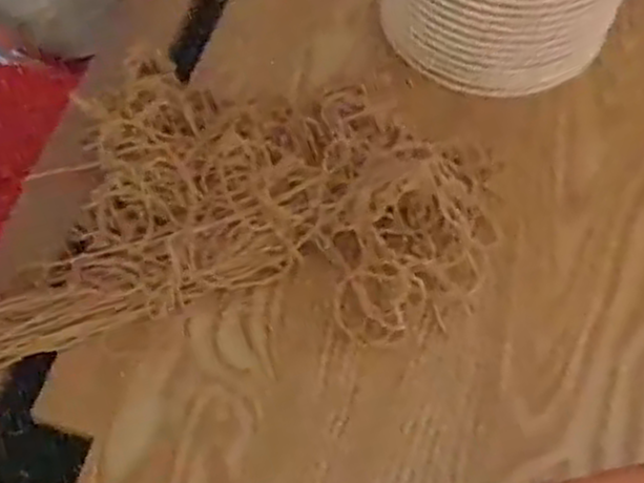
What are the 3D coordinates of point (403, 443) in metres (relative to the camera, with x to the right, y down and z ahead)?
(0.045, 0.111, 0.459)

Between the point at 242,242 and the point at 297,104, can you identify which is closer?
the point at 242,242

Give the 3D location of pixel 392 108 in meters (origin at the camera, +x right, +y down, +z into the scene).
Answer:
(0.046, -0.087, 0.552)

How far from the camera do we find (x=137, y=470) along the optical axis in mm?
447

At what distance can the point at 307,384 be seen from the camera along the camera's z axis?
47.5cm

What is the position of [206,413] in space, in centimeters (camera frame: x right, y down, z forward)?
(-6.5, 9.6, 46.5)

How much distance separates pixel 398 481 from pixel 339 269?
125 mm

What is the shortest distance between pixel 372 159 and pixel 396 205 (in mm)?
33

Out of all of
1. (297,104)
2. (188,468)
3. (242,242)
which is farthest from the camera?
(297,104)

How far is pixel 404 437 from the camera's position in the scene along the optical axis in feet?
1.512

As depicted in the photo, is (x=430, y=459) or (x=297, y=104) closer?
(x=430, y=459)

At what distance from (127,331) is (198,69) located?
0.212 metres

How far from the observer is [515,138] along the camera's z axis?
562mm

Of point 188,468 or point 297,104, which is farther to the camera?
point 297,104

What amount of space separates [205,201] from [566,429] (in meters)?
0.242

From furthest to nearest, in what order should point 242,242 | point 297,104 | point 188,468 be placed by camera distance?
1. point 297,104
2. point 242,242
3. point 188,468

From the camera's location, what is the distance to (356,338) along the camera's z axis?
1.585 ft

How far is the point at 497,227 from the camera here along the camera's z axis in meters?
0.528

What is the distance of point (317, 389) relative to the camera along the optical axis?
0.474m

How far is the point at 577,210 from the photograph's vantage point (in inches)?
21.25

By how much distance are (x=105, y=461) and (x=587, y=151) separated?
0.362 metres

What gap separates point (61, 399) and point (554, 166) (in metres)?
0.342

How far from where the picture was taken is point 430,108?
21.87 inches
